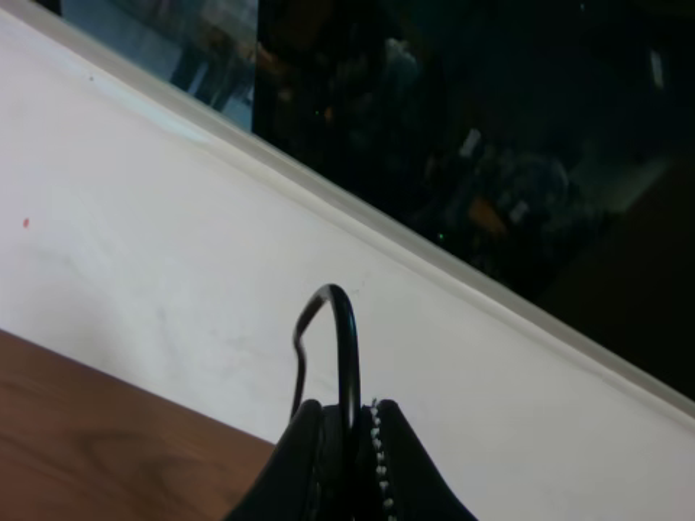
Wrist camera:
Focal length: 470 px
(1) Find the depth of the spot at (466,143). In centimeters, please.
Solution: 80.1cm
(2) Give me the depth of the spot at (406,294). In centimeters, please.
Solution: 57.3cm
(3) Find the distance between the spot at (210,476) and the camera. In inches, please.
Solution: 23.7in
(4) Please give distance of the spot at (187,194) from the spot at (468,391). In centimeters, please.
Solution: 44.8cm
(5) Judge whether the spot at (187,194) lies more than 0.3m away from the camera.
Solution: Yes
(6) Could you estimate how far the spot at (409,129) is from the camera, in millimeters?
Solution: 798mm
